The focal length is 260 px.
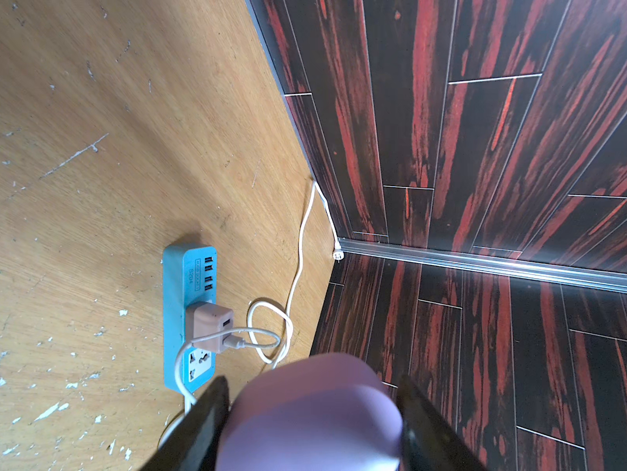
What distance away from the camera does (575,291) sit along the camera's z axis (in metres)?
0.70

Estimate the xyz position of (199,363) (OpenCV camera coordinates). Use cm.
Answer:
(-13.4, 14.1, 30.5)

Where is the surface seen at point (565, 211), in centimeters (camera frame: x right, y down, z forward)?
(50.4, -4.6, 54.2)

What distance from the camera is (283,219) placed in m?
0.52

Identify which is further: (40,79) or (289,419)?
(40,79)

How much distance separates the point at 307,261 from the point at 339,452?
582 millimetres

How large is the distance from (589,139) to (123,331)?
66.1 centimetres

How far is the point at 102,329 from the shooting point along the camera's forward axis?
0.765 feet

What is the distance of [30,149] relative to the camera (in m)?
0.18

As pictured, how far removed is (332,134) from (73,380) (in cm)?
50.6

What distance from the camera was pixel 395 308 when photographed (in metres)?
0.78

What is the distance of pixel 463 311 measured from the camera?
2.430ft

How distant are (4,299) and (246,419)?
21.9cm

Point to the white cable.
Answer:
(267, 332)

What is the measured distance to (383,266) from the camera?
85.6 cm

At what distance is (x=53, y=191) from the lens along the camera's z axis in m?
0.19

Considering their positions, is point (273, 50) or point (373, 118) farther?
point (373, 118)

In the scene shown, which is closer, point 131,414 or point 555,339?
point 131,414

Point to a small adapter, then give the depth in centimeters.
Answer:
[209, 326], 26.5 centimeters

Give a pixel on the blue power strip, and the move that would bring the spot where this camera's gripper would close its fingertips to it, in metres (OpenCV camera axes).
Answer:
(181, 309), offset (-0.138, 0.023, 0.181)
